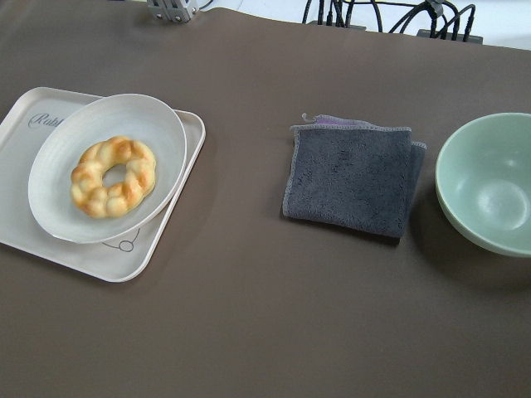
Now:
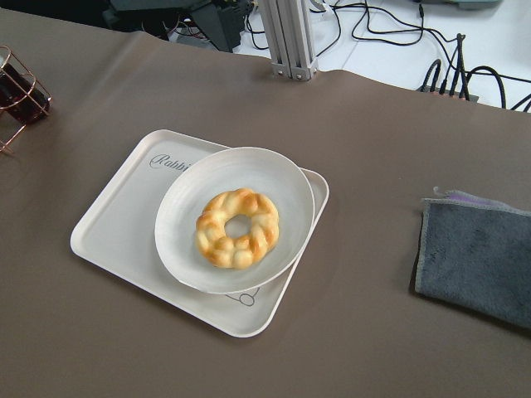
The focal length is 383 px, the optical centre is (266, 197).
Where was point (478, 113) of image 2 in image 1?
[350, 38]
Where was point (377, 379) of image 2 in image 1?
[248, 301]
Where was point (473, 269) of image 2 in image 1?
[336, 188]
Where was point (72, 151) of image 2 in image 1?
out of view
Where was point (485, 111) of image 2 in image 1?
[358, 36]
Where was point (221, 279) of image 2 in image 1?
[100, 230]
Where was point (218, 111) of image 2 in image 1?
[98, 62]
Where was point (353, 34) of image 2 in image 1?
out of view
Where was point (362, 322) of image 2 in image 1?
[235, 251]
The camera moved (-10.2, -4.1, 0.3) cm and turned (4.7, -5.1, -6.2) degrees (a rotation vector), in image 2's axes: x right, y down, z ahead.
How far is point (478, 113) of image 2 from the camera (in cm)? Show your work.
In image 1: (350, 38)
Lens distortion: small
Without the rotation = (350, 38) rotated by (-4.7, 5.1, 6.2) degrees = (399, 82)
Disparity in x = 399 - 478 = -79 px
Pixels from centre = 399 - 266 = 133 px
Depth = (focal length * move right - pixels from centre * move ahead) / disparity = (383 * (-10.2) - 133 * 0.3) / (-79) = (-3906.6 - 39.9) / (-79) = -3946.5 / (-79) = 50.0 cm
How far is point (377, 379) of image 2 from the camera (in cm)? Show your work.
In image 1: (248, 301)
Lens distortion: small
Without the rotation = (248, 301) rotated by (-4.7, 5.1, 6.2) degrees = (269, 335)
Disparity in x = 269 - 377 = -108 px
Pixels from centre = 269 - 266 = 3 px
Depth = (focal length * move right - pixels from centre * move ahead) / disparity = (383 * (-10.2) - 3 * 0.3) / (-108) = (-3906.6 - 0.9) / (-108) = -3907.5 / (-108) = 36.2 cm
